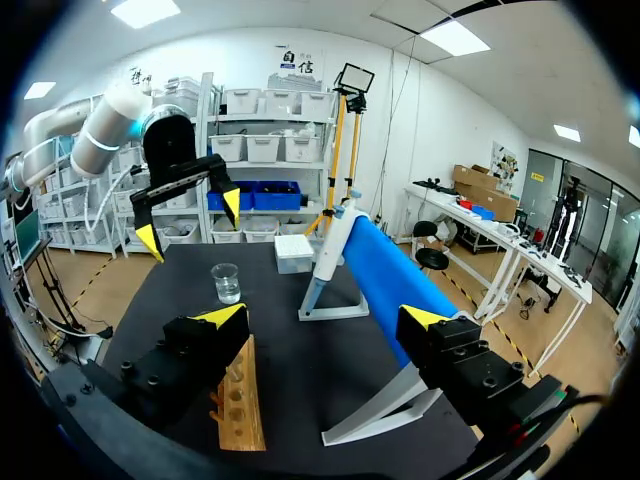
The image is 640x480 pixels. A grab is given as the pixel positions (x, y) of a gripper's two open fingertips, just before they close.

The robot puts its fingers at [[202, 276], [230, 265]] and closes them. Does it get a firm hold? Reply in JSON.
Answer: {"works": false, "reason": "misses"}

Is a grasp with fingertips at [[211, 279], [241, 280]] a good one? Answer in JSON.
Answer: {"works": true}

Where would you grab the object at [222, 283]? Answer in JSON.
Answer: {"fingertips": [[209, 283], [243, 277]]}

